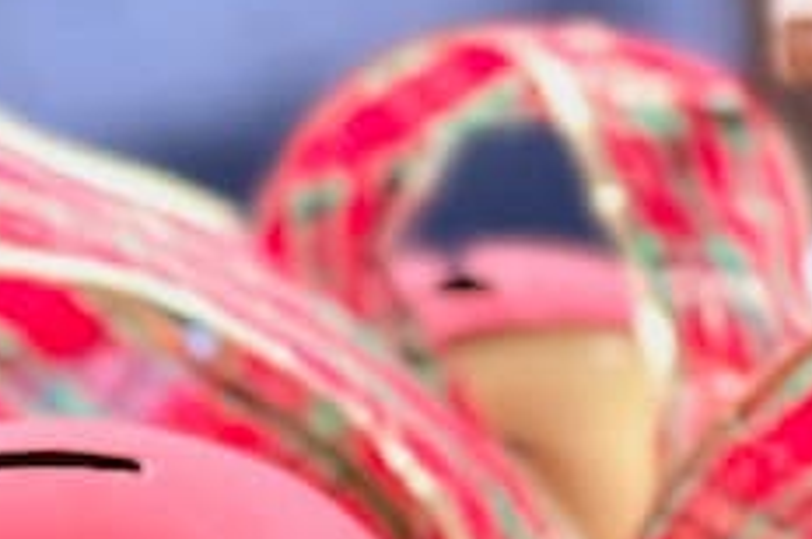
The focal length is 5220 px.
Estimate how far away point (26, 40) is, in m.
1.951
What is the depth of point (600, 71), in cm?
112.0
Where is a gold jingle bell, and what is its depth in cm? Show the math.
Position in the image: (551, 376)
Endpoints: (474, 246), (642, 526)
Size in the image = √((642 - 474)² + (526 - 246)²) = 327 px
Actual size ≈ 7.1 cm
Depth = focal length × actual size / size in the image = 5220 × 7.1 / 327 = 113.3 cm
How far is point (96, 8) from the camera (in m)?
1.973
